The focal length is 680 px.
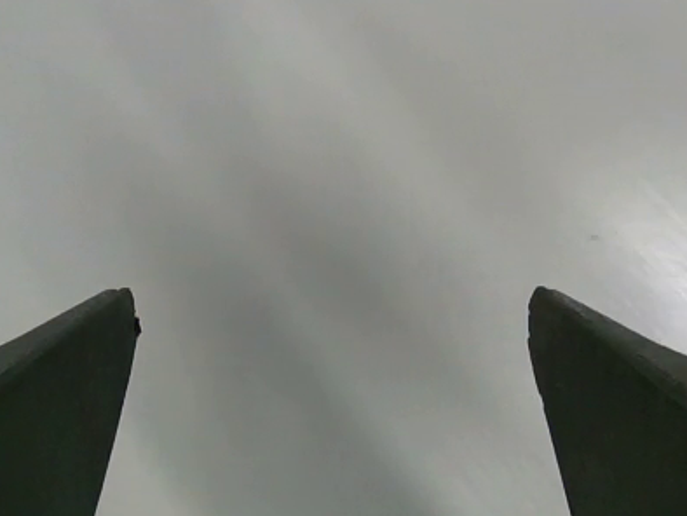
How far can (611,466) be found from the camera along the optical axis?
0.108 meters

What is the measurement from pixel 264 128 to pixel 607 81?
171 millimetres

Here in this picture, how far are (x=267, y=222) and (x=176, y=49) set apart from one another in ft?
0.367

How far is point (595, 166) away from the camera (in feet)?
1.035

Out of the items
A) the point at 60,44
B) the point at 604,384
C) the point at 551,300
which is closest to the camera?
the point at 604,384

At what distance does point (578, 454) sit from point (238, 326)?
258mm

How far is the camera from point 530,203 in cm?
32.2

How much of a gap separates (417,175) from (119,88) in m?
0.180

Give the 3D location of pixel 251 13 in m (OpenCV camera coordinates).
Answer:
(-0.050, -0.133, 0.363)

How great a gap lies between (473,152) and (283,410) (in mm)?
162

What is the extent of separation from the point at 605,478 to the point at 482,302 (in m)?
0.219

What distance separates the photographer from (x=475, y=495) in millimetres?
329

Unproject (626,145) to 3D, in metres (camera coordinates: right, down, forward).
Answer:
(0.130, -0.052, 0.312)

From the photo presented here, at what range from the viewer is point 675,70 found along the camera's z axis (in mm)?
307

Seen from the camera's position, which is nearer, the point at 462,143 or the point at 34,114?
the point at 462,143

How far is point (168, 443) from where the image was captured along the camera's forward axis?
372 millimetres

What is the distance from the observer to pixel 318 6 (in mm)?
353

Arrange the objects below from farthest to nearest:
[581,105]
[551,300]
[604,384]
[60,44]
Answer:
[60,44] → [581,105] → [551,300] → [604,384]

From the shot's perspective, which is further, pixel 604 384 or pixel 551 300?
pixel 551 300

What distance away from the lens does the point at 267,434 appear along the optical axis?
1.172 feet

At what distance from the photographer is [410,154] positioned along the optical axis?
0.338 metres

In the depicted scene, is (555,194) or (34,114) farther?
(34,114)

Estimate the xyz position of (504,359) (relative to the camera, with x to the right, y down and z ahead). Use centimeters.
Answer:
(7.6, 4.8, 32.6)
